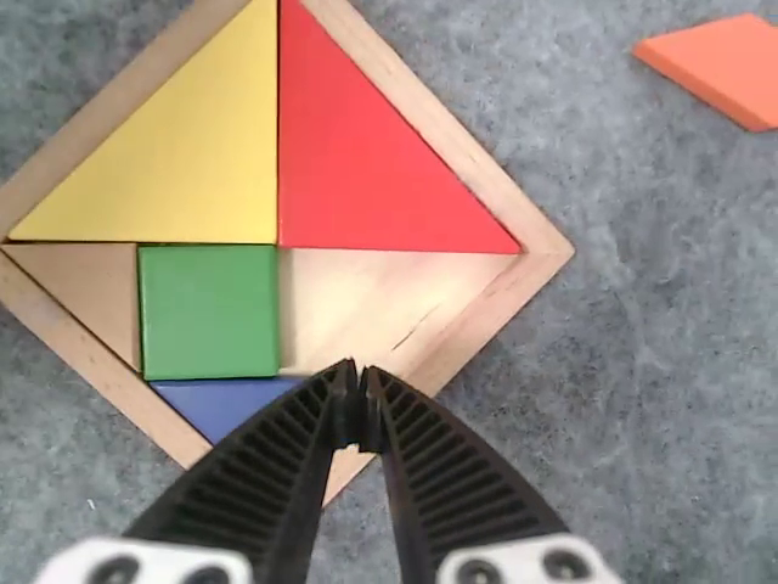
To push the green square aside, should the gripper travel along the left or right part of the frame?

Left.

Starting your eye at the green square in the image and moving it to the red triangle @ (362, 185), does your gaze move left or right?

Right.

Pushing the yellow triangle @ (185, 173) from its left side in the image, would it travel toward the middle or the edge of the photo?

The middle.

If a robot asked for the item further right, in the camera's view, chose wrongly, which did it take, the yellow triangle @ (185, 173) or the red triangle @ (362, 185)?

The yellow triangle.

